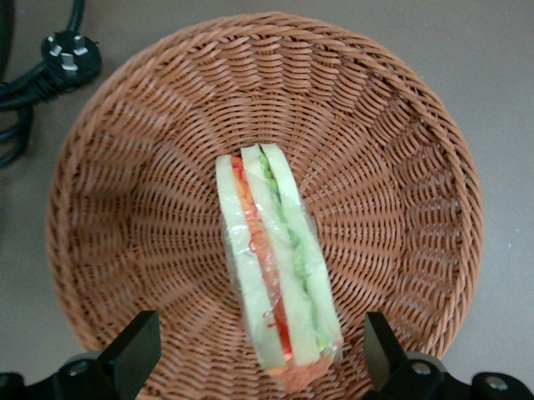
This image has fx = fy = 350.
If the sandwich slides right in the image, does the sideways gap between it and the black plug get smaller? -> no
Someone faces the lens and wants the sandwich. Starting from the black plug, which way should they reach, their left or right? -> left
